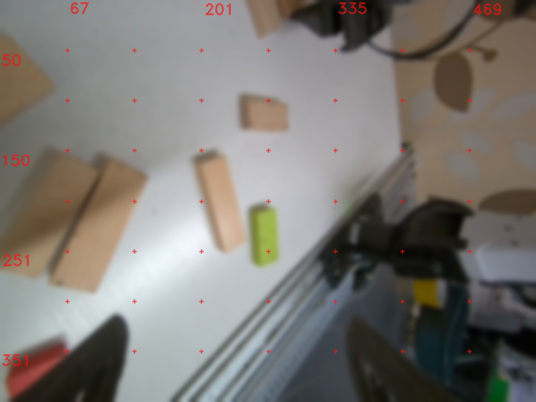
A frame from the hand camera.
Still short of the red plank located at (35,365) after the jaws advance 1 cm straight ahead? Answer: Yep
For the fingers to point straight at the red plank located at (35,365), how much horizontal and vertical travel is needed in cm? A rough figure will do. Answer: left 13, then down 7
